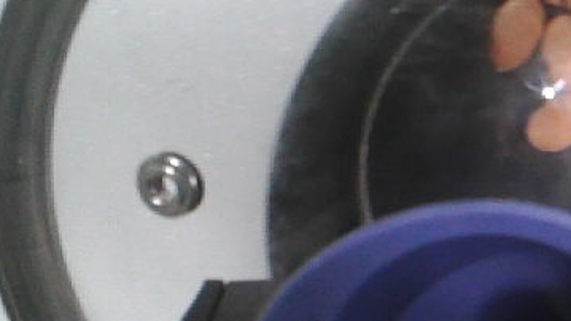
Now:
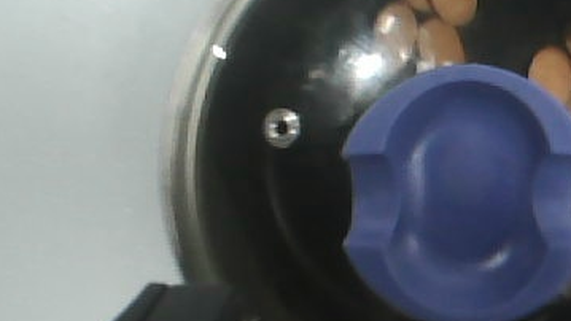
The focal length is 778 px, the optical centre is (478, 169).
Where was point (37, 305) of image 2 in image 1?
out of view
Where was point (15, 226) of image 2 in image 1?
hidden
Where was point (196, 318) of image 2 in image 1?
on the gripper
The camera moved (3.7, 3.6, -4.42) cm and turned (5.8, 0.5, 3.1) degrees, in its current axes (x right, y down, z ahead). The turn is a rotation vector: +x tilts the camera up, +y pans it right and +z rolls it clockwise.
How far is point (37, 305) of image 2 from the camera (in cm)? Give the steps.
Match in image 1: out of view, so can't triangulate
Depth by eye ≈ 31.9 cm
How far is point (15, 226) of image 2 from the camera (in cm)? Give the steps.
Match in image 1: hidden, so can't triangulate
Depth by eye ≈ 31.6 cm
